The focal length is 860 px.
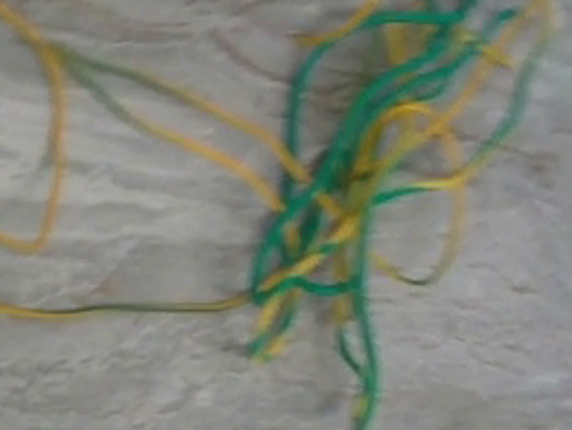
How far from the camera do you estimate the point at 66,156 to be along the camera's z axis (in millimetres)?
219

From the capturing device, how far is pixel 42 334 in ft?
0.66

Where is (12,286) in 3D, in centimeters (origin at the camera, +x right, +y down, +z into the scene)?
(-6.6, 1.7, 20.0)

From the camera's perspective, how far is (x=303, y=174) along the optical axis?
259 mm

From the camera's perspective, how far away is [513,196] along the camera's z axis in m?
0.31

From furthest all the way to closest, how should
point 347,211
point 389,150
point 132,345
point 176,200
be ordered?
point 389,150
point 347,211
point 176,200
point 132,345

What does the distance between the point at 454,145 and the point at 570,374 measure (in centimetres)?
8.7

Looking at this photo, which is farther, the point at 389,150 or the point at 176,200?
the point at 389,150

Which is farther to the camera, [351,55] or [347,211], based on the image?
[351,55]

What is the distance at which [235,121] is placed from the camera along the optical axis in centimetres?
25.2

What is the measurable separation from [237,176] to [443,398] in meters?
0.09

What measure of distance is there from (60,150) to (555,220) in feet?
0.60

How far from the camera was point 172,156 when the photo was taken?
23.7 cm

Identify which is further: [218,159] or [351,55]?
[351,55]

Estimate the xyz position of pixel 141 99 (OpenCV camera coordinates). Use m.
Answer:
(-0.040, -0.031, 0.237)

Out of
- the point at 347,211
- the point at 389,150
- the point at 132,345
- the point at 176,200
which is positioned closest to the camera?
the point at 132,345

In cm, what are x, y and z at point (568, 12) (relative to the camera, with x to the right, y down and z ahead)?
(11.0, -7.9, 36.1)

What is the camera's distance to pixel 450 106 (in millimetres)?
306

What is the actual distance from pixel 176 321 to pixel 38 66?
0.07 meters

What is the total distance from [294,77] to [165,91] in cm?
4.6

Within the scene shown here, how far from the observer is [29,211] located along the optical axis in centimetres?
20.9

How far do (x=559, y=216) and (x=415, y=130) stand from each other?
72mm

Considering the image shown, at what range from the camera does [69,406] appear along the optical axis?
0.652ft
